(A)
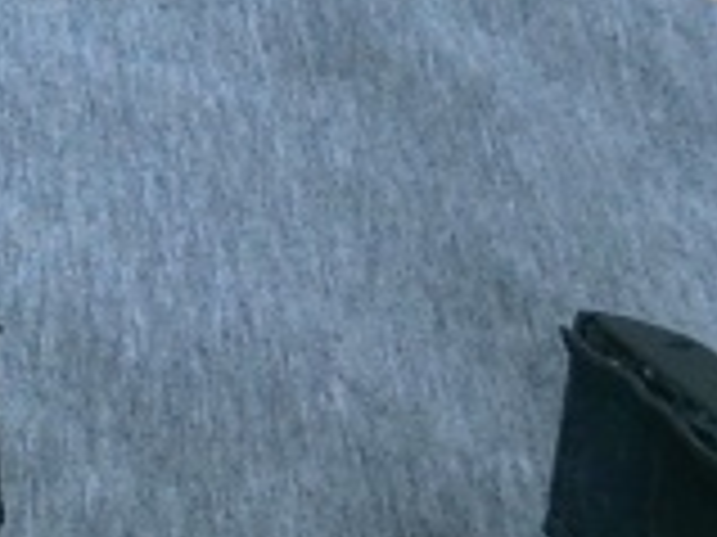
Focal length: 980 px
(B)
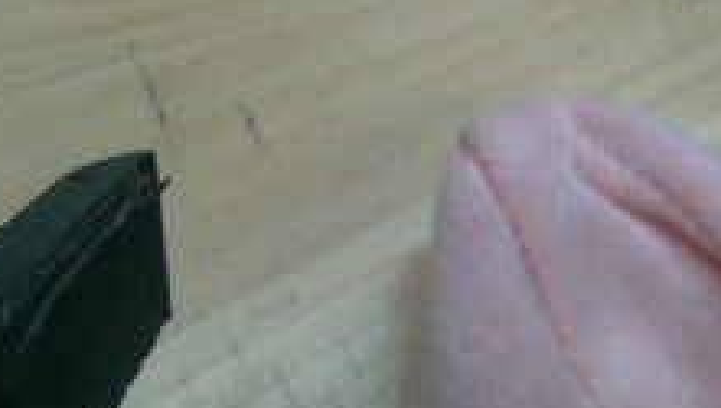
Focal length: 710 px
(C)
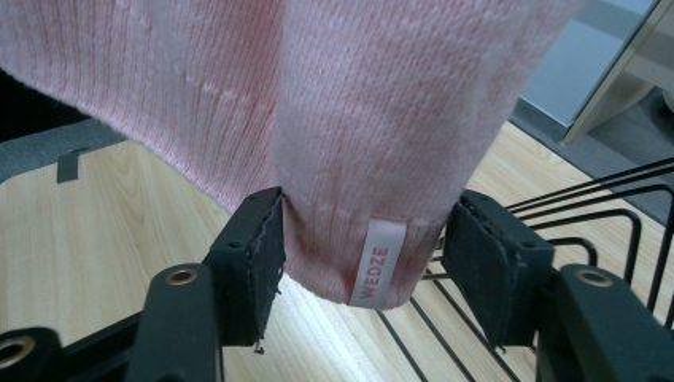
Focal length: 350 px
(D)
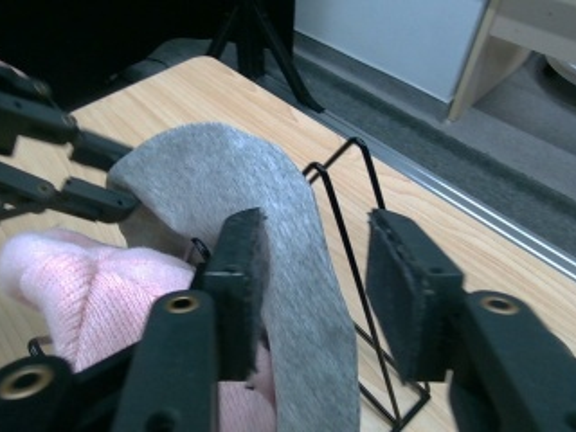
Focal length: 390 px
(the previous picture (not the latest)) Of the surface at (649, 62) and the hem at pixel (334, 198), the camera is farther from the surface at (649, 62).
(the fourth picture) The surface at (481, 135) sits 53.9 inches from the camera.
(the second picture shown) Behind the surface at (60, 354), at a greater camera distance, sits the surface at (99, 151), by 4.3 inches.
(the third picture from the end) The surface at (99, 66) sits 7.6 inches from the camera.
